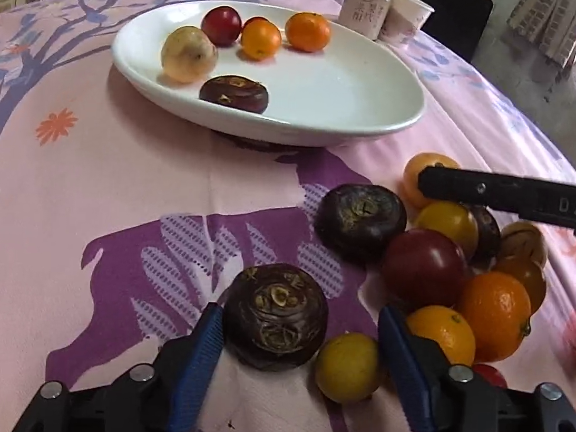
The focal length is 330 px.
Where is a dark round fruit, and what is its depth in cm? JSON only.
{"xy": [275, 315], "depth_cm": 10.8}
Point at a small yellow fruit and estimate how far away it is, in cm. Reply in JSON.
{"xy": [348, 368], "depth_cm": 10.6}
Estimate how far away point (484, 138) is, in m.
0.298
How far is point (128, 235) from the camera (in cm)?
13.4
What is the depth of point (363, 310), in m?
0.145
